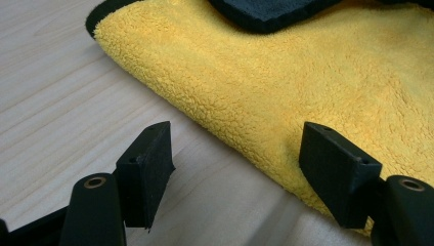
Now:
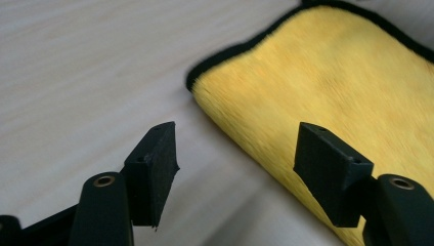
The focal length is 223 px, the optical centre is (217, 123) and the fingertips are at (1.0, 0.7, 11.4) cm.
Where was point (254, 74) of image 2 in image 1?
[170, 23]
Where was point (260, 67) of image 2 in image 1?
[176, 14]
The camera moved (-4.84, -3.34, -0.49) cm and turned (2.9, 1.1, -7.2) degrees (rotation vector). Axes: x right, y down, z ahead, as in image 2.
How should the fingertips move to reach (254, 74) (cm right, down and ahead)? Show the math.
Same point in image 1: (170, 23)
Lens distortion: small
Corrected for the turn = (170, 23) rotated by (-2.9, -1.1, 7.2) degrees = (179, 31)
Shift in x = 179 - 254 = -75 px
Pixels from centre = 179 - 217 = -38 px
Depth = (focal length * move right - pixels from centre * move ahead) / shift = (223 * (-4.84) - (-38) * (-0.49)) / (-75) = (-1079.32 - 18.62) / (-75) = -1097.94 / (-75) = 14.6 cm
Right of the camera = (x - centre x) * depth / focal length = (254 - 217) * 14.6 / 223 = 2.4 cm
Down from the camera = (y - centre y) * depth / focal length = (74 - 123) * 14.6 / 223 = -3.2 cm
From the fingertips = (right, down, depth) - fingertips = (2.4, -3.2, 14.6) - (1.0, 0.7, 11.4) = (1.4, -3.9, 3.2) cm
Is that point where the fingertips would close? no
